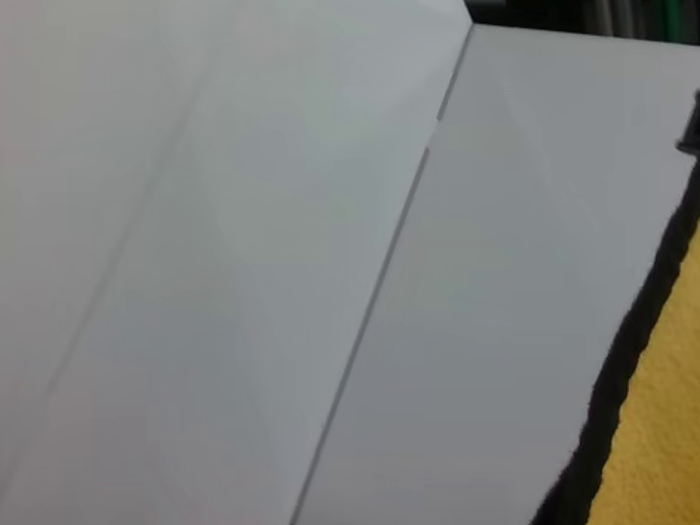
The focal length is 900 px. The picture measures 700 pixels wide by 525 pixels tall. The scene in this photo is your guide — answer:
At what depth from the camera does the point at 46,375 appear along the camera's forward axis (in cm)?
61.0

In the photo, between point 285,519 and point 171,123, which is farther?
point 285,519

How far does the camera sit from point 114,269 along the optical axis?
660 millimetres

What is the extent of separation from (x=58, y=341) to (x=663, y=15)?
3.019m

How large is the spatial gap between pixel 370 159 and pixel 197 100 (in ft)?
0.996

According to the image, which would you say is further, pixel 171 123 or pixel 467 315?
pixel 467 315

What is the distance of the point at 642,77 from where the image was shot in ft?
3.607

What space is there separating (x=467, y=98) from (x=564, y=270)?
0.275m

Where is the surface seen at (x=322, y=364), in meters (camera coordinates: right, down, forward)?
(-0.029, 0.107, 0.946)

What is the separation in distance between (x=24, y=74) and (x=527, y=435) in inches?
23.16

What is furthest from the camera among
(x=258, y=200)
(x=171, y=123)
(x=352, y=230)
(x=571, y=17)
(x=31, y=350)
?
(x=571, y=17)

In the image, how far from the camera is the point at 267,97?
0.816 meters

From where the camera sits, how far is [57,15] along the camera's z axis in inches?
23.30

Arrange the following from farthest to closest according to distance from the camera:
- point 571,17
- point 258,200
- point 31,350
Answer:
1. point 571,17
2. point 258,200
3. point 31,350

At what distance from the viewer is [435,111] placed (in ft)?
3.724

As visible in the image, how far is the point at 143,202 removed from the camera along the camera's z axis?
0.682 meters

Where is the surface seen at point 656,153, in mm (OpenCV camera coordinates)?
(346, -124, 1043)

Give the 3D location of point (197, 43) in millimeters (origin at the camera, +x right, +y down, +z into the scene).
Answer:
(-123, -177, 723)

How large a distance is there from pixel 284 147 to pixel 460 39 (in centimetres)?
43.8

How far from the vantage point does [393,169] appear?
3.436ft

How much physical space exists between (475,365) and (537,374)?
64 millimetres

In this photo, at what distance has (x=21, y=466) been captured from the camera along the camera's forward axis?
59.7 centimetres

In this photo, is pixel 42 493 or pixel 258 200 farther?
pixel 258 200
